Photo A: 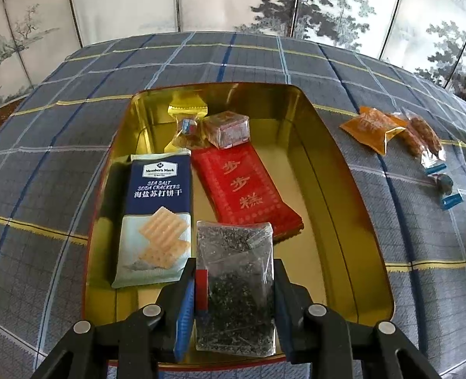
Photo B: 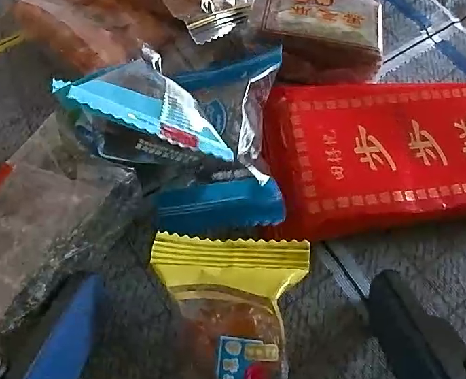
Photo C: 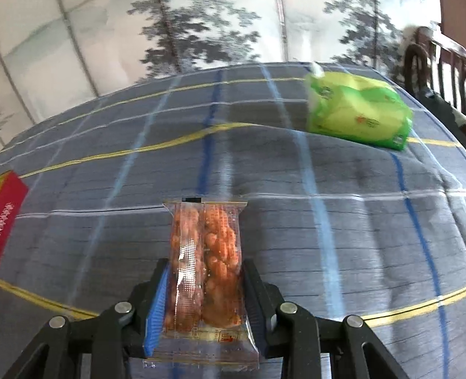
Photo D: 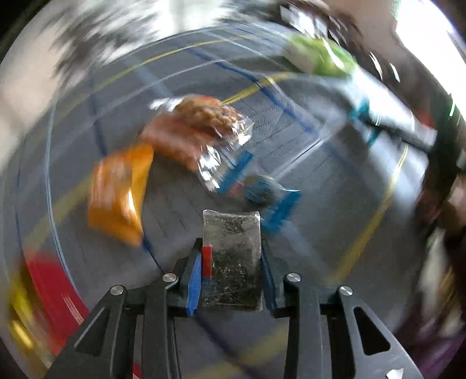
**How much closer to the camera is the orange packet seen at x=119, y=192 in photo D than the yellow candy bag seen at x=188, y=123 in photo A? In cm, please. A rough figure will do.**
11 cm.

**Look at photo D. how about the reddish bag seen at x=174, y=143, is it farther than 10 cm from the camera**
Yes.

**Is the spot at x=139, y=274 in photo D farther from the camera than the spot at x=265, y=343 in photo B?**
Yes.

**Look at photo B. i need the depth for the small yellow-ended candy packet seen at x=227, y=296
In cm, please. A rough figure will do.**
Roughly 10 cm.

